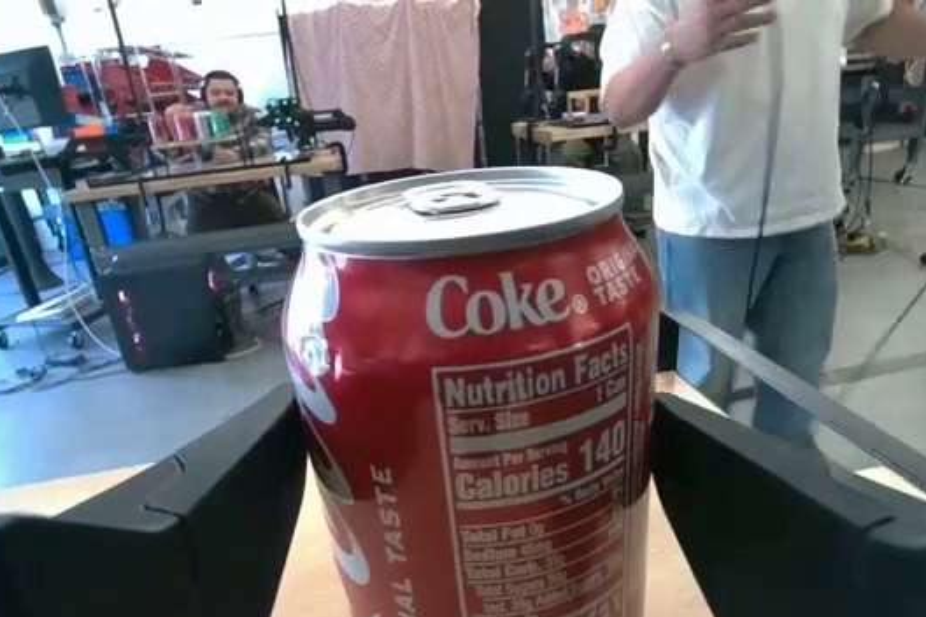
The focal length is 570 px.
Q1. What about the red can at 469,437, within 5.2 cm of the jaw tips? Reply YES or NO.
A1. YES

